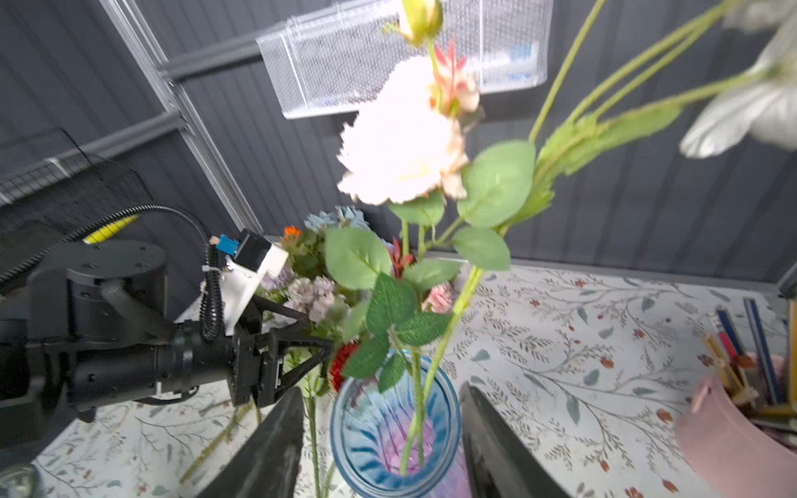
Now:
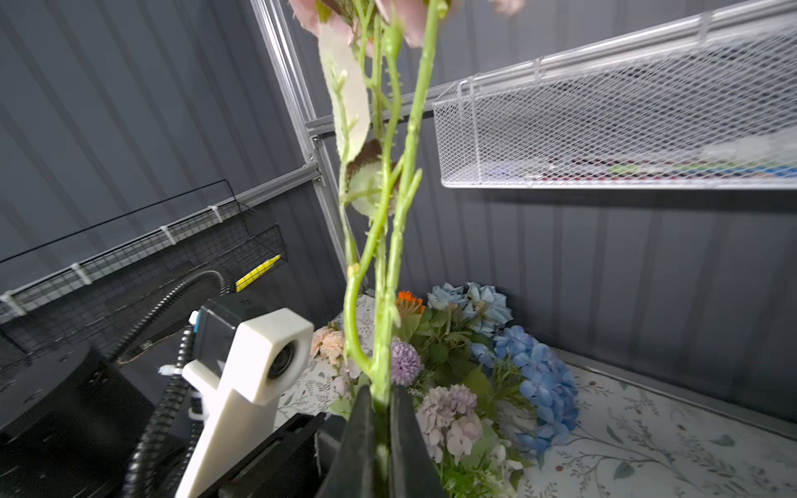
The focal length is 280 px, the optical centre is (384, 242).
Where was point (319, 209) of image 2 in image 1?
[194, 160]
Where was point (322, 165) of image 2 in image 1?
[186, 112]
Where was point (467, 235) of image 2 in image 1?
[332, 167]
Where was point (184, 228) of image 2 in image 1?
[19, 185]
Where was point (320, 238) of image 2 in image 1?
[200, 189]
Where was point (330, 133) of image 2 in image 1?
[188, 77]
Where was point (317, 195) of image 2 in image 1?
[188, 145]
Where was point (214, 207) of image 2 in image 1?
[54, 160]
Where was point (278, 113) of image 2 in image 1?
[118, 54]
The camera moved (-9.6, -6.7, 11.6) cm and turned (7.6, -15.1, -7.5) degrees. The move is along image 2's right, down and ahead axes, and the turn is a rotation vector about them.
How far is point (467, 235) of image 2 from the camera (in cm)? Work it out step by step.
Same point in image 1: (332, 167)
Lens distortion: small
Without the rotation = (332, 167) rotated by (-7.6, 15.1, 7.5) degrees = (414, 205)
Disparity in x = 414 - 467 = -53 px
Pixels from centre = 414 - 384 = 30 px
Depth = (focal length * move right - pixels from centre * move ahead) / disparity = (280 * (-9.6) - 30 * 11.6) / (-53) = (-2688 - 348) / (-53) = -3036 / (-53) = 57.3 cm
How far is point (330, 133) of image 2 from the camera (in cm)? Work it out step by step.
Same point in image 1: (188, 77)
Lens distortion: small, but non-square pixels can throw off triangulation
Depth ~ 69.0 cm
